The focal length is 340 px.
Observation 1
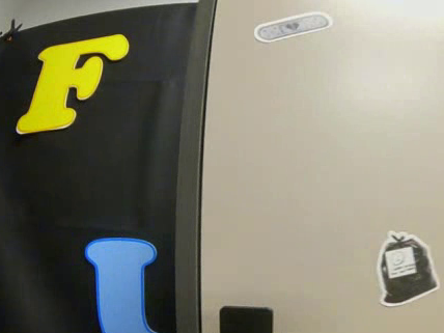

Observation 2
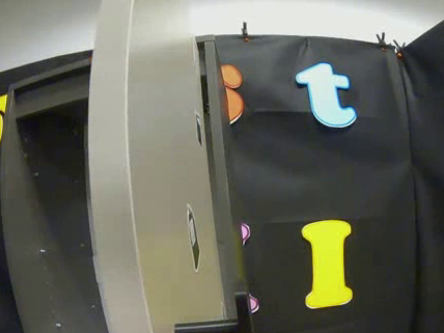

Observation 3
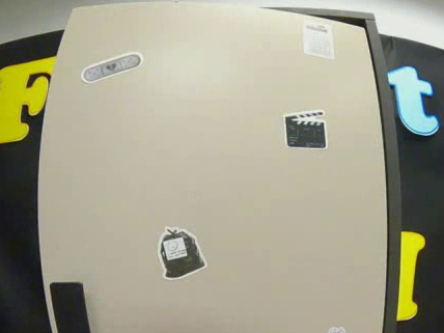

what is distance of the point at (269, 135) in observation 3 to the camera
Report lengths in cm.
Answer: About 32.7 cm
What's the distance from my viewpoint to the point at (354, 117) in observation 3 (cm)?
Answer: About 34.7 cm
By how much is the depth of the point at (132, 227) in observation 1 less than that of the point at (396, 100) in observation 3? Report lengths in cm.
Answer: 27.5 cm
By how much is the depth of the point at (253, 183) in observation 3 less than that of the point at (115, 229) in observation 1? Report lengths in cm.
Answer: 35.7 cm
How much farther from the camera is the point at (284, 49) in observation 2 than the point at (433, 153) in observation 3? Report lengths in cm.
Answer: 22.6 cm
